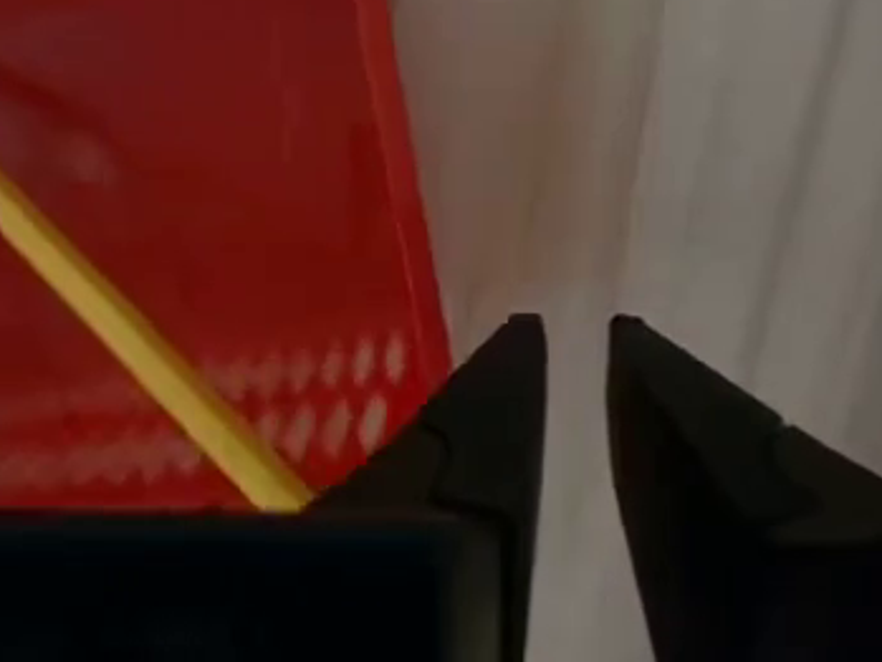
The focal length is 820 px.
Query: What's the distance from my viewpoint to the red bin at pixel (54,137)? Tell me briefly.
Result: Maybe 17.5 cm.
Query: How much further along its pointing direction must the tool tip go to reach the level of the yellow pencil at pixel (54,264)? Answer in a sentence.
Result: It's 4.0 cm.
Query: Which way is the yellow pencil at pixel (54,264), left or right of the gripper jaws? Tell me briefly.
Result: Left, judging by the image.
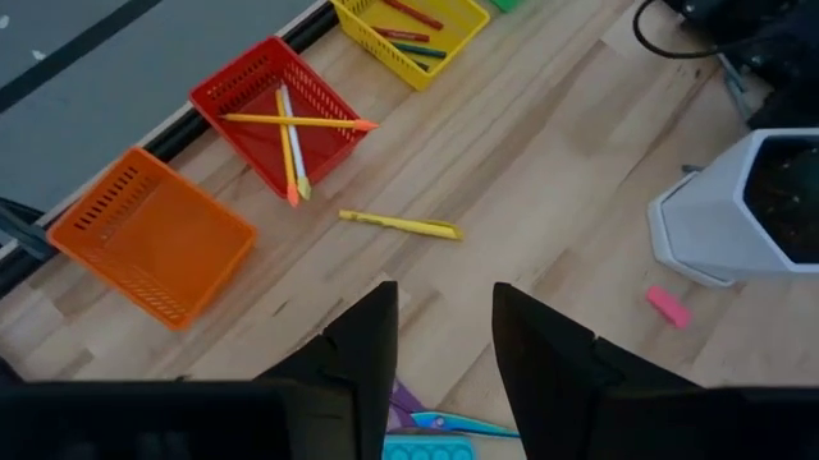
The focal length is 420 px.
Query: What's the distance from my viewpoint to the yellow pen at pixel (399,224)? Tell me briefly.
Result: Maybe 45.0 cm.
Query: Which way is the yellow pen at pixel (399,224), left or right of the gripper jaws? Tell me briefly.
Result: Left, judging by the image.
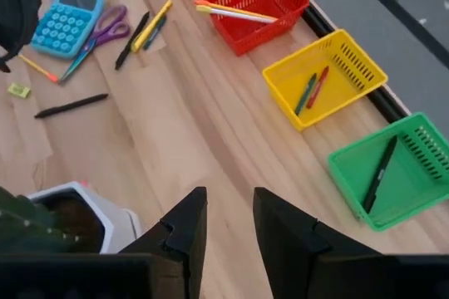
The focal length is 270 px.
Query: What's the distance from my viewpoint to the black pen at pixel (380,174)? Tell me briefly.
Result: Maybe 40.0 cm.
Query: Which way is the yellow bin crayons at pixel (318,85), left or right of the gripper jaws? Tell me briefly.
Result: Right, judging by the image.
